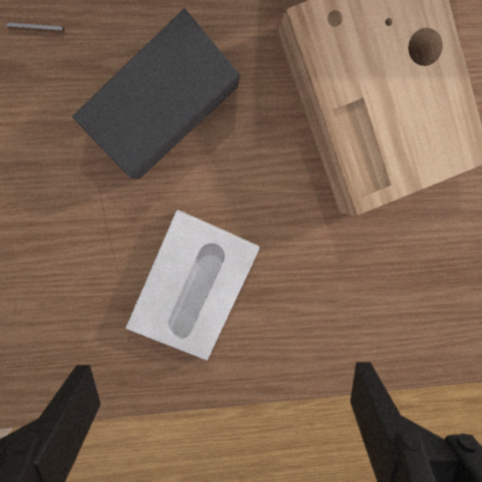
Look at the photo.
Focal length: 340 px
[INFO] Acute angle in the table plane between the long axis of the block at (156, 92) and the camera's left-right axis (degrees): 42
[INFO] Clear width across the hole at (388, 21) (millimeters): 4
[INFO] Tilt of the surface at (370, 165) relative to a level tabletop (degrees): 0
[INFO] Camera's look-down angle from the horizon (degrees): 81
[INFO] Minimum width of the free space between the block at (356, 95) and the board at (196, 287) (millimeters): 59
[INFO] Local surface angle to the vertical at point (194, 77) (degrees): 90
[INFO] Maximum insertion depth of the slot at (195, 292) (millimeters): 8
